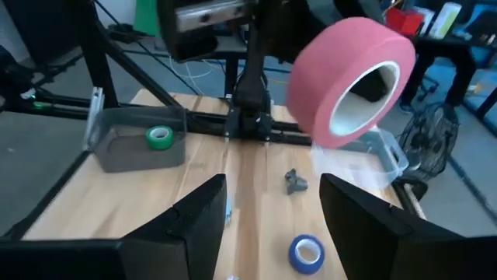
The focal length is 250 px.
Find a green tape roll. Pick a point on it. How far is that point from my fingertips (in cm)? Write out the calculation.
Where the fingertips would meet: pixel (276, 184), depth: about 10.9 cm
Green tape roll: pixel (159, 135), depth: about 62.5 cm
Forward = object depth - fingertip depth = 62.5 - 10.9 = 51.6 cm
Right of the fingertips: about -24.2 cm
Down from the fingertips: about -3.2 cm
Total distance = sqrt(forward^2 + right^2 + down^2) = sqrt(51.6^2 + (-24.2)^2 + (-3.2)^2) = 57.1 cm
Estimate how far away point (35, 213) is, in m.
0.459
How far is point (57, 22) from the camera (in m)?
2.539
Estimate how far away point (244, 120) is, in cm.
66.6
